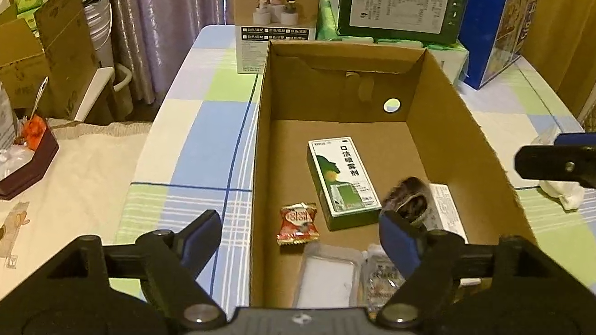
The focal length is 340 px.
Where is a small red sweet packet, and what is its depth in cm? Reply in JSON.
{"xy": [297, 225], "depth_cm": 33.5}
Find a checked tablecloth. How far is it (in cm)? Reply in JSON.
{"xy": [202, 137], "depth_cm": 45.9}
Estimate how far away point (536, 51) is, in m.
0.759
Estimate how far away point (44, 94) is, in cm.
82.5
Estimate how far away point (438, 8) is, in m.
0.466
